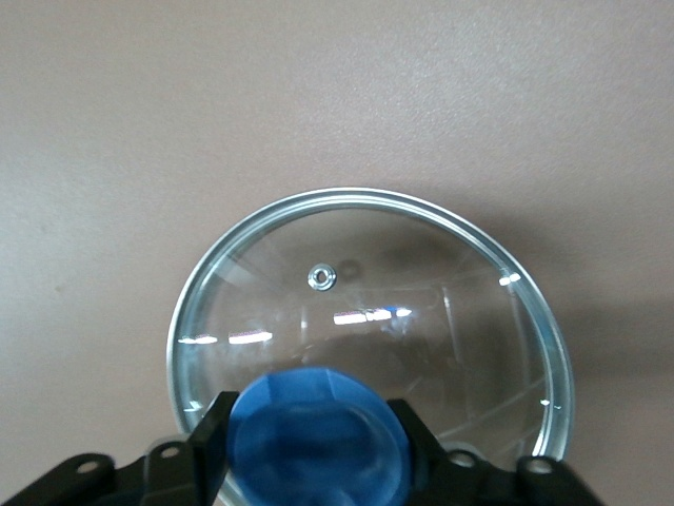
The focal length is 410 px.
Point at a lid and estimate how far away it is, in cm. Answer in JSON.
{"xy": [373, 285], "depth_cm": 19.5}
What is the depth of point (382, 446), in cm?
12.7
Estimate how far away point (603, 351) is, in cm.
17.5
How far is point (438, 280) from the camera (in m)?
0.188
